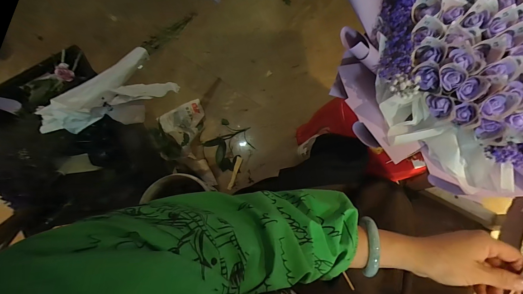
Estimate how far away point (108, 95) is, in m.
0.708
